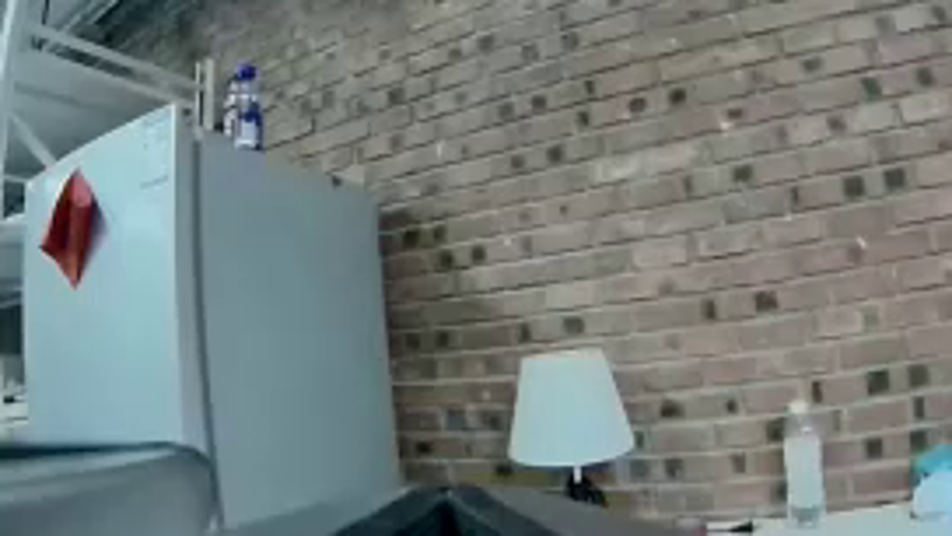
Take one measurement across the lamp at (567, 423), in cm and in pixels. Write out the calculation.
Physical size ≈ 19.1 cm
Endpoints: (516, 416), (630, 432)
Apparent size = √((630 - 516)² + (432 - 416)²) = 115 px
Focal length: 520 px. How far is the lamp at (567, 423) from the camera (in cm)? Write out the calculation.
Depth = focal length × physical size / apparent size = 520 × 19.1 / 115 = 86.4 cm
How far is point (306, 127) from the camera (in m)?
1.376
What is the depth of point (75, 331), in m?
0.751
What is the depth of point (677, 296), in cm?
94.5
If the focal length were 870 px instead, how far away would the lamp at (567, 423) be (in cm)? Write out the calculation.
Depth = focal length × physical size / apparent size = 870 × 19.1 / 115 = 144.5 cm
